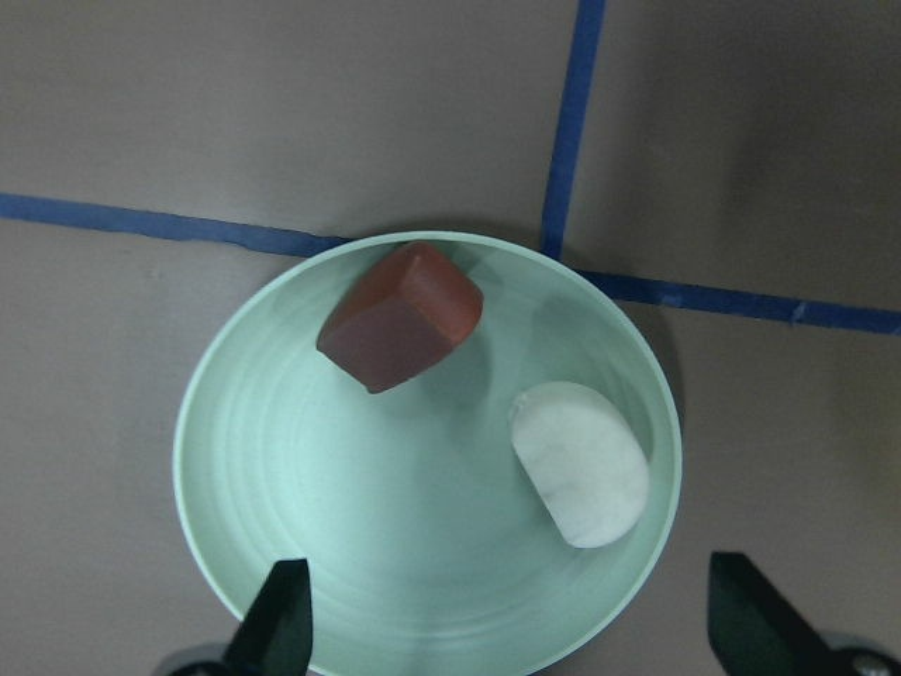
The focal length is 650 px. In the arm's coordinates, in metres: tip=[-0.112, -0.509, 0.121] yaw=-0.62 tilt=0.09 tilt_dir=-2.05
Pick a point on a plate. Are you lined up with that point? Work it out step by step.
Plate: pixel (445, 571)
Where the gripper would land: (481, 420)
Offset right in the image: about -0.017 m
Offset up in the image: about -0.070 m
Image right, in the arm's axes = (cos(yaw), sin(yaw)) = (cos(-0.62), sin(-0.62)) = (0.814, -0.581)
Image up, in the arm's axes = (-sin(yaw), cos(yaw)) = (0.581, 0.814)
Move = offset right * image right + offset up * image up = -0.017 * (0.814, -0.581) + (-0.070) * (0.581, 0.814) = (-0.055, -0.047) m
Target = tip + move = (-0.112, -0.509) + (-0.055, -0.047) = (-0.167, -0.556) m
Length of the move = sqrt((-0.055)^2 + (-0.047)^2) = 0.072 m
Lined up (within 0.02 m)? 0.072 >= 0.02, so no
